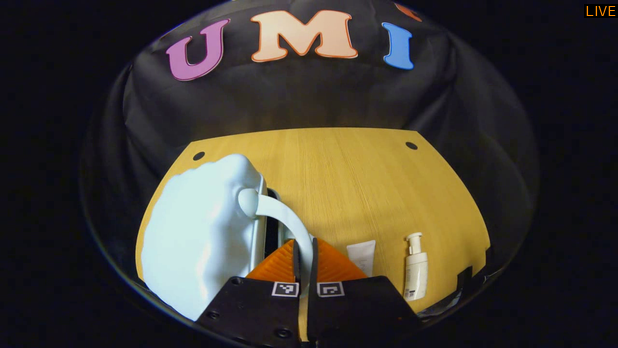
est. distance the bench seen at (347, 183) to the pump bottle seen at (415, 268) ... 263 mm.
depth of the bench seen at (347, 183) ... 358 mm.
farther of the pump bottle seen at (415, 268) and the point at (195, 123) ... The point at (195, 123).
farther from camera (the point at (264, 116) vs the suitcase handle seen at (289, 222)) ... The point at (264, 116).
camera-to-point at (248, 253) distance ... 124 mm.
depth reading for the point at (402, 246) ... 234 mm.
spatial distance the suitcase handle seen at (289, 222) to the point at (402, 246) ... 251 mm.
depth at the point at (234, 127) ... 568 mm.
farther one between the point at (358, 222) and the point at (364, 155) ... The point at (364, 155).
